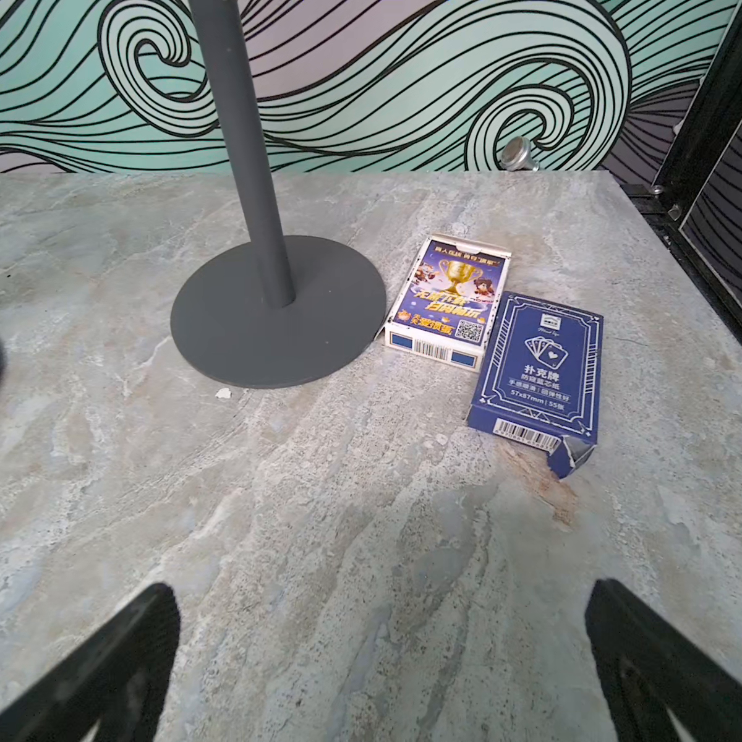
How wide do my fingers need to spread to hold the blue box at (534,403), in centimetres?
Around 6 cm across.

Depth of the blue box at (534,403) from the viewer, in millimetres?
Around 212 mm.

